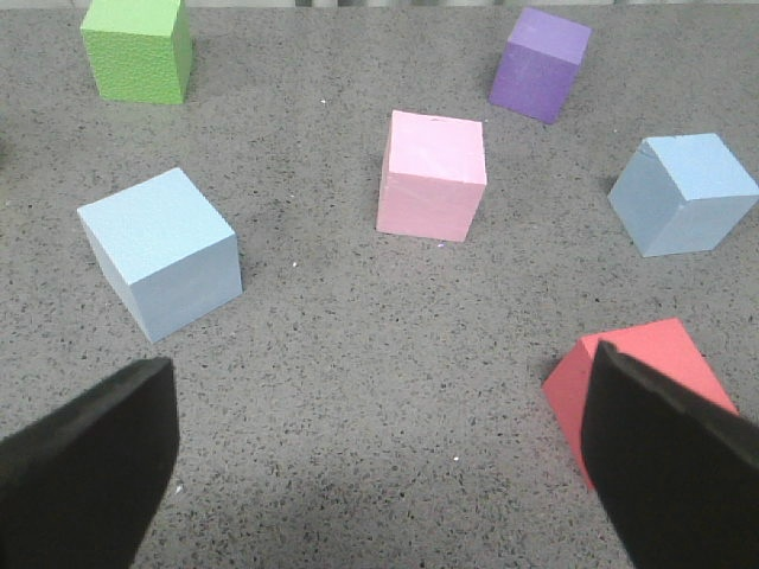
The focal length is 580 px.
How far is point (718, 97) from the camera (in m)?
0.557
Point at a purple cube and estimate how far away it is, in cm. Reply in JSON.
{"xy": [541, 64], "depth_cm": 46.4}
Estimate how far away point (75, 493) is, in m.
0.071
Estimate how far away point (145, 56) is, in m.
0.421
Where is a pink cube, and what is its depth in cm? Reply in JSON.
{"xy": [432, 176], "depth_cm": 36.0}
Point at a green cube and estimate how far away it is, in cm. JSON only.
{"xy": [136, 46], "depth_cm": 41.4}
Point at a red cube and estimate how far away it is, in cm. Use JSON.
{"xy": [658, 351], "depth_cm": 30.5}
